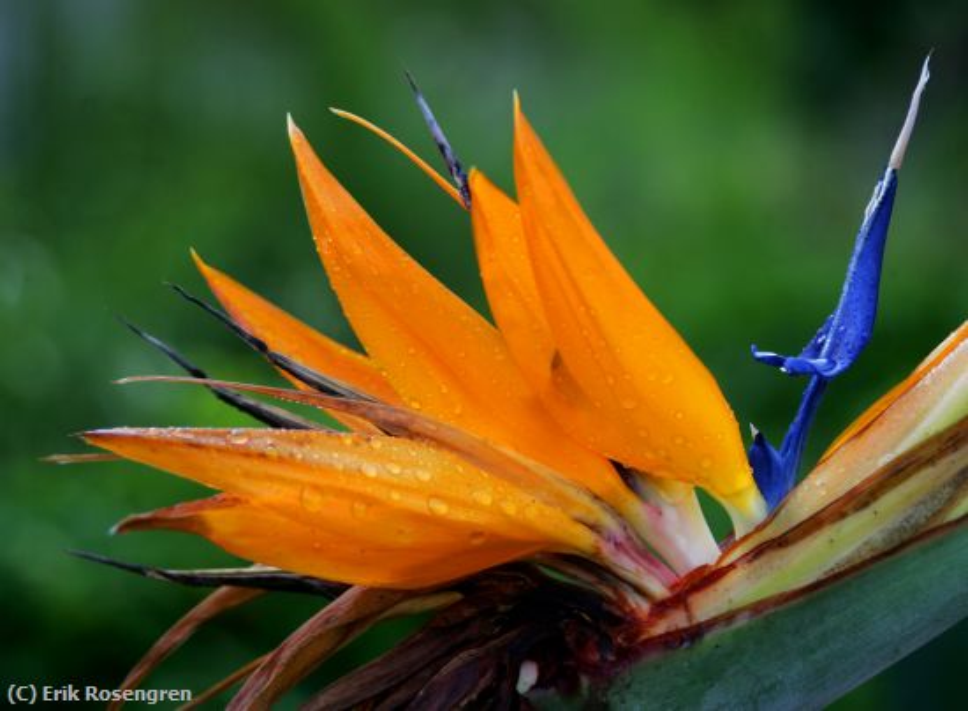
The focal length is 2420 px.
What depth does the camera see the orange petal at [356, 502] at? [metres] Answer: ~0.470m.
What depth does the camera see the dark blue flower part at [836, 326] at? [metres] Answer: ~0.508m.
What depth does the camera see the point at [638, 437] at? [metres] Answer: ~0.493m.
What depth does the camera see the point at [484, 358] at? [metres] Answer: ~0.506m.
What depth does the camera see the point at [685, 532] at? [metres] Answer: ~0.506m.
